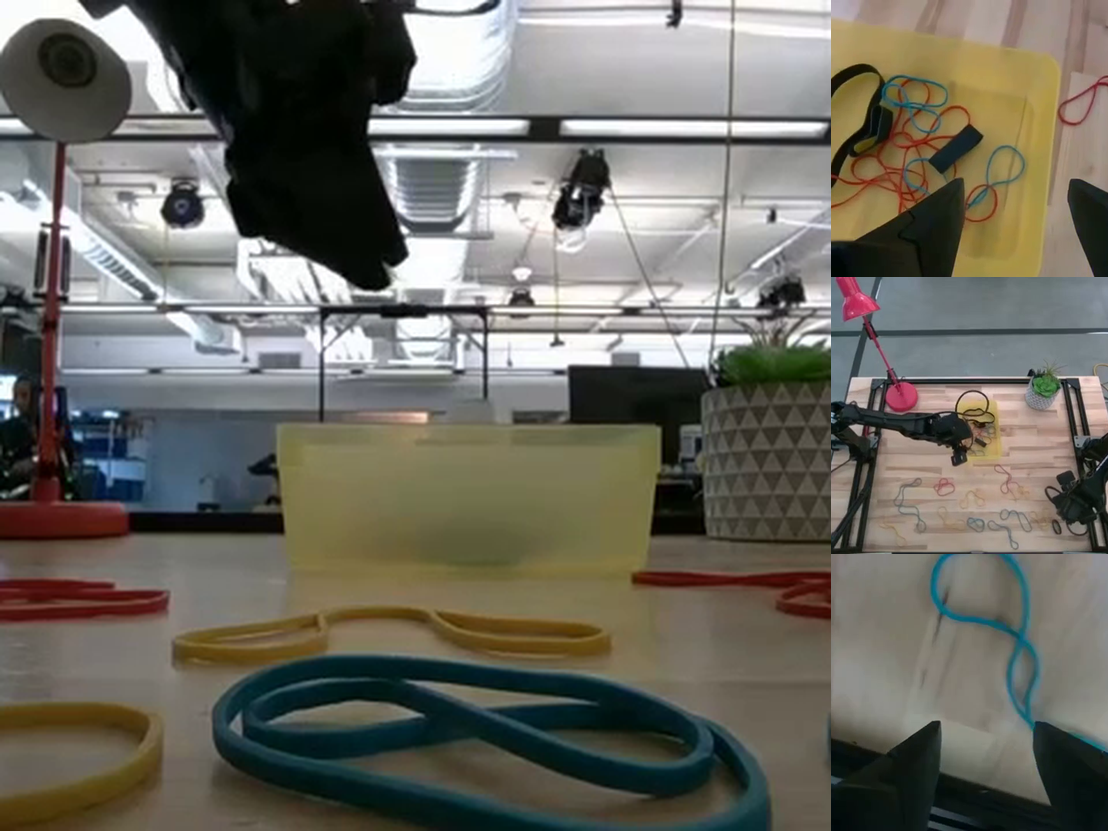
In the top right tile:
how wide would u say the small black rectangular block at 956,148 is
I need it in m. 0.019 m
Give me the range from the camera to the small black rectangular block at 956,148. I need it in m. 0.242 m
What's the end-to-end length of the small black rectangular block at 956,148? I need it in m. 0.053 m
